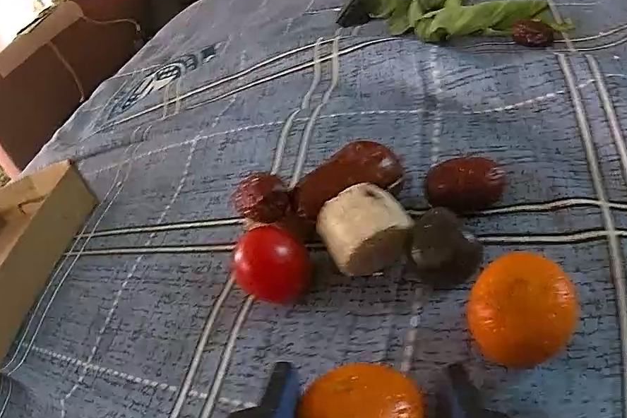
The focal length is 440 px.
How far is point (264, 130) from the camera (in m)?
0.244
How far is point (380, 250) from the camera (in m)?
0.146
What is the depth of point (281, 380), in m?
0.108
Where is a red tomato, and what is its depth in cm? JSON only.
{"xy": [272, 267], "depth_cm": 14.9}
